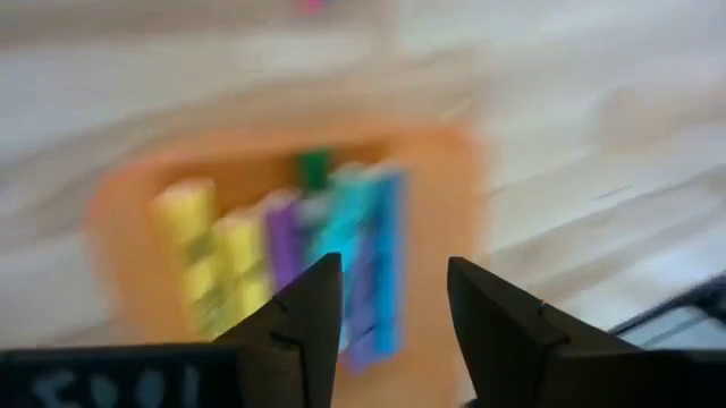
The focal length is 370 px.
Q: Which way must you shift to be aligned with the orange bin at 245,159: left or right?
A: left
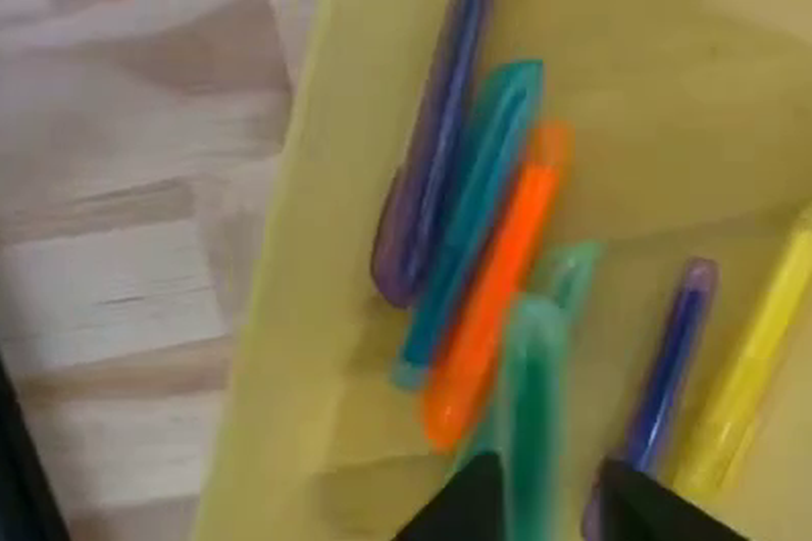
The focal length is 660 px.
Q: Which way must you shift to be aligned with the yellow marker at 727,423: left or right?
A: right
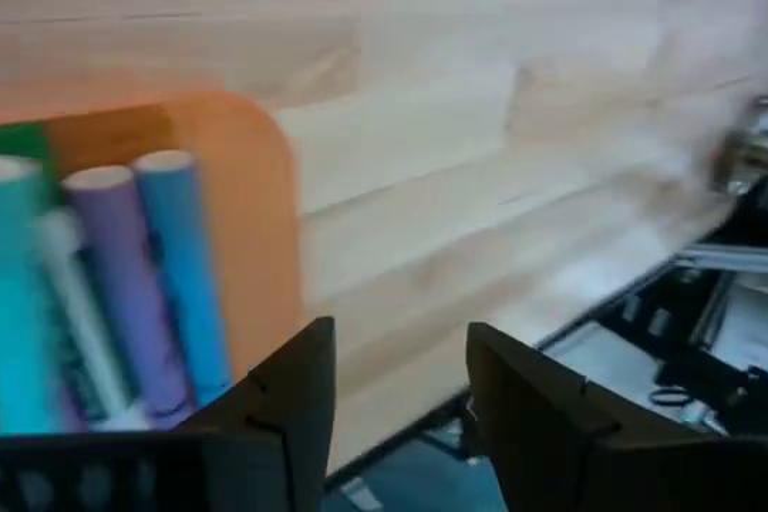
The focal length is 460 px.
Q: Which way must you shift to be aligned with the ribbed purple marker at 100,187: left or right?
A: left
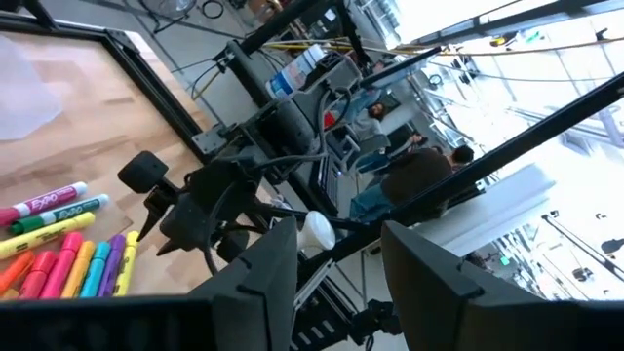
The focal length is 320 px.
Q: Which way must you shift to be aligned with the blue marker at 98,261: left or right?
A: left
